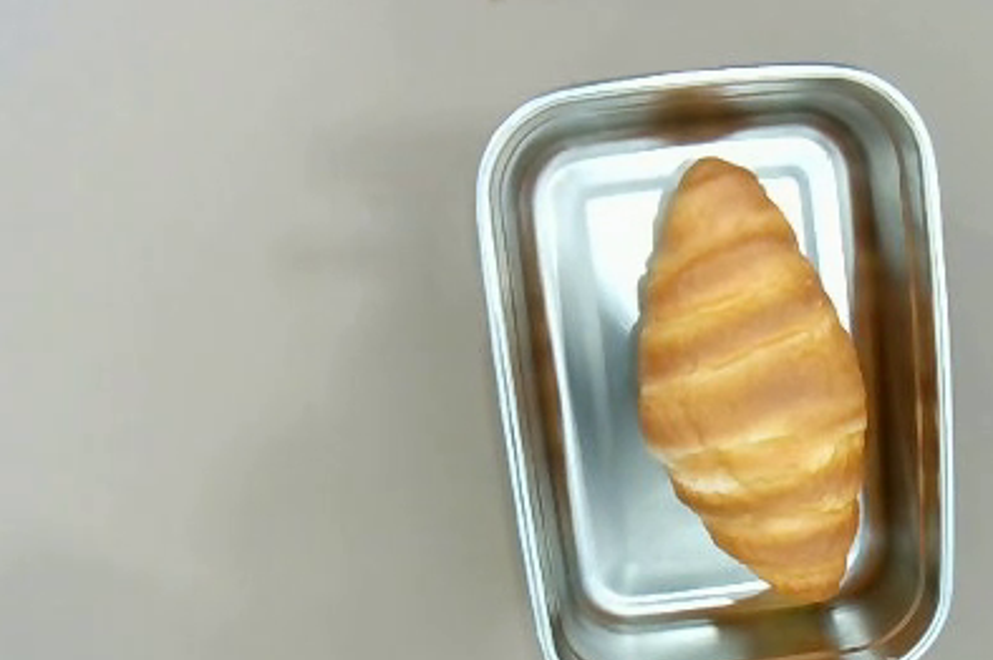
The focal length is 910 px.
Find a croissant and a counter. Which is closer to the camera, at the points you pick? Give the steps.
Croissant: at (749, 381), depth ≈ 25.8 cm
Counter: at (122, 333), depth ≈ 30.1 cm
Depths: 25.8 < 30.1
Closer: croissant
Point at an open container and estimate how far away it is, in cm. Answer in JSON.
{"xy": [522, 459], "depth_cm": 26.1}
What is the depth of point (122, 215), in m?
0.29
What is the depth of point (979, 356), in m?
0.30
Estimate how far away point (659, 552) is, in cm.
31.8
